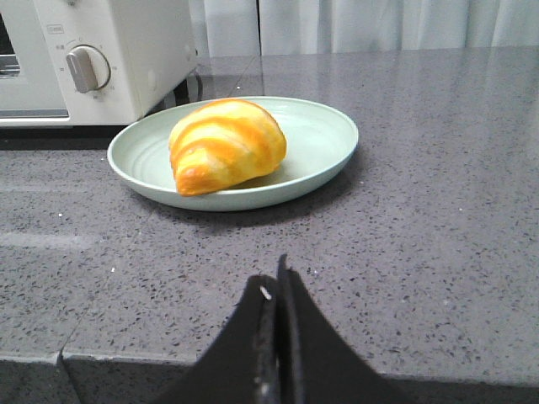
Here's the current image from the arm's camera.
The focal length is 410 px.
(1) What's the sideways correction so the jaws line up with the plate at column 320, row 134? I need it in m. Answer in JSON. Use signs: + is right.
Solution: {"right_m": 0.043}
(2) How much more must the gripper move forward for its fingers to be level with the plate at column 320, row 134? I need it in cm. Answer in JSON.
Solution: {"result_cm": 26.6}
